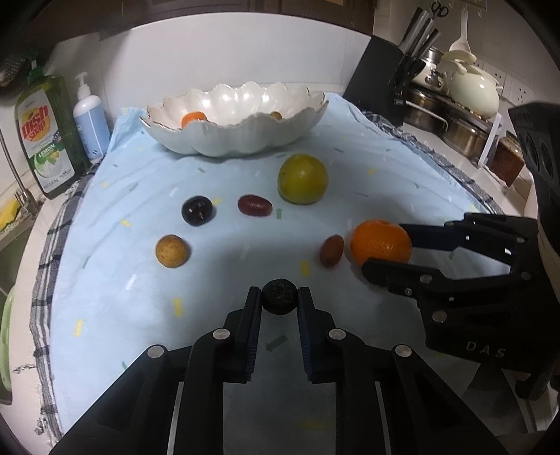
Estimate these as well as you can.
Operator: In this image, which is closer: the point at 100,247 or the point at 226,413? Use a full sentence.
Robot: The nearer to the camera, of the point at 100,247 and the point at 226,413, is the point at 226,413.
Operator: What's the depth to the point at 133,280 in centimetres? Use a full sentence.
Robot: From the viewpoint of this photo, the point at 133,280 is 13.9 centimeters away.
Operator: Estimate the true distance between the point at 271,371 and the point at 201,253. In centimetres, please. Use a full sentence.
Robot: The point at 271,371 and the point at 201,253 sit about 10.2 centimeters from each other.
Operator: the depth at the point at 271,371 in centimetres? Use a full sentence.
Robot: The depth of the point at 271,371 is 10.6 centimeters.
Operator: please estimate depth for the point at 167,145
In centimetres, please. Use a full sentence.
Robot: The point at 167,145 appears at a camera distance of 23.4 centimeters.
